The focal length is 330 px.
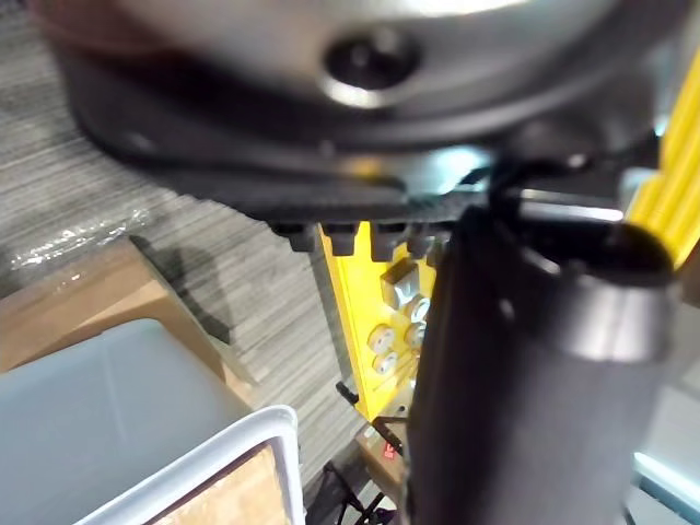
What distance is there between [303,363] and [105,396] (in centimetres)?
91.6

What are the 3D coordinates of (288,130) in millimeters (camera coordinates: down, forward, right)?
(-21, 45, -10)

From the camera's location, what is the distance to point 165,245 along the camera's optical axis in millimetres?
722

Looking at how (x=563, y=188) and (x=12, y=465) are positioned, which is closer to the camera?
(x=563, y=188)

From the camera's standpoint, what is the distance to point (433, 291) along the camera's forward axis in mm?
63

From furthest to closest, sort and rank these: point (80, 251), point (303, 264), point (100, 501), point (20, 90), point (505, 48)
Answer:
1. point (303, 264)
2. point (80, 251)
3. point (20, 90)
4. point (100, 501)
5. point (505, 48)

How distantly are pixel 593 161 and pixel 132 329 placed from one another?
1.769ft

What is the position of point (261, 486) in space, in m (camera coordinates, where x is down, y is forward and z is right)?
(0.233, 0.372, -0.115)

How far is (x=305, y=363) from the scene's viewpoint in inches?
49.53

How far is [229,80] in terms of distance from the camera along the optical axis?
4.2cm

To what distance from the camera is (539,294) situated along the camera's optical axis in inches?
1.65

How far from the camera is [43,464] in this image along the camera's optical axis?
0.298 metres

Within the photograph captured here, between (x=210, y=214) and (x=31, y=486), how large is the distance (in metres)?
0.586

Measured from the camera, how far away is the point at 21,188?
52.4 cm

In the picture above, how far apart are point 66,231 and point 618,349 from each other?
2.623ft

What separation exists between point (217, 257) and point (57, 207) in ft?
1.014

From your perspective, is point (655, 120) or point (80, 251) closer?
point (655, 120)

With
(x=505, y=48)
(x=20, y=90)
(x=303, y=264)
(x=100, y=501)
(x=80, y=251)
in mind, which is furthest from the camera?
(x=303, y=264)

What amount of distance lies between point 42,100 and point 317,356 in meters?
1.031

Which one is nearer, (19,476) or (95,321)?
(19,476)

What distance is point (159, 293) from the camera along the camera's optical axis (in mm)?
513

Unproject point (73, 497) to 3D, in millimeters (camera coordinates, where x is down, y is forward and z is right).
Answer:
(183, 272, -244)

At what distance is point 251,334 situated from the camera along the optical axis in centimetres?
100.9
